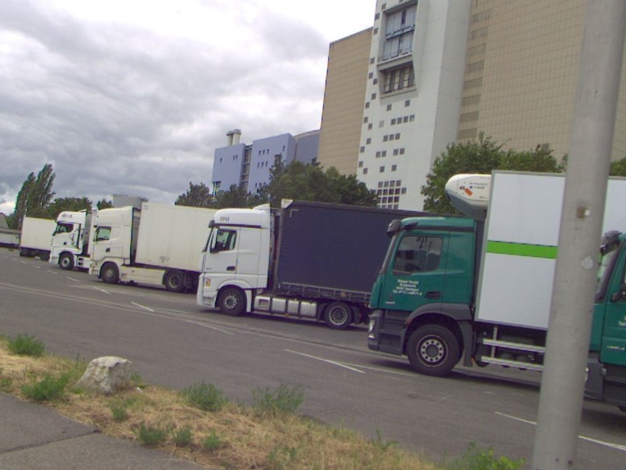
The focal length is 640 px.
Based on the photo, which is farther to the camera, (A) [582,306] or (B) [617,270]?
(B) [617,270]

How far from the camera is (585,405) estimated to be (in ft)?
12.5

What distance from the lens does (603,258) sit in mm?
3948

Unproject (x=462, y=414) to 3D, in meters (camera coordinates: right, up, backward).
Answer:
(1.92, -2.24, -8.43)

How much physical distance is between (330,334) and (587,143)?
16270 millimetres

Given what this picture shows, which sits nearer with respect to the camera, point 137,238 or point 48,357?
point 48,357

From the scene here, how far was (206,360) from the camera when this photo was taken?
1025 cm

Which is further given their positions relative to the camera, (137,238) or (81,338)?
(137,238)

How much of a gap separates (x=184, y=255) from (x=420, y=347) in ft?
63.8

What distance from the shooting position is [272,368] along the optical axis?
10.3 metres

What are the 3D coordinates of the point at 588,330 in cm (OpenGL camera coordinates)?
(157, -54, -385)

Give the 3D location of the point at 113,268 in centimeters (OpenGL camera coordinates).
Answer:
(-1009, -163, -3157)

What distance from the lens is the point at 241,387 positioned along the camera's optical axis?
8.05m

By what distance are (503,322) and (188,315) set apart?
11.3 metres

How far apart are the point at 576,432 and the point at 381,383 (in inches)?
265

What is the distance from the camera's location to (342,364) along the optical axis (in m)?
12.3

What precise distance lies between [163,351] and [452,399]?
15.4ft

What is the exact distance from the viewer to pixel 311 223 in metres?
21.6

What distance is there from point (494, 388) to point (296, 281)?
10.4 metres

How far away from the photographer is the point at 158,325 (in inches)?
600

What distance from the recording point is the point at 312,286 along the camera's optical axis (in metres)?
21.4

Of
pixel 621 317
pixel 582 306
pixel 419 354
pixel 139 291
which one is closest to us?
pixel 582 306

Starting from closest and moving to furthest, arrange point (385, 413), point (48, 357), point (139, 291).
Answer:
point (48, 357)
point (385, 413)
point (139, 291)
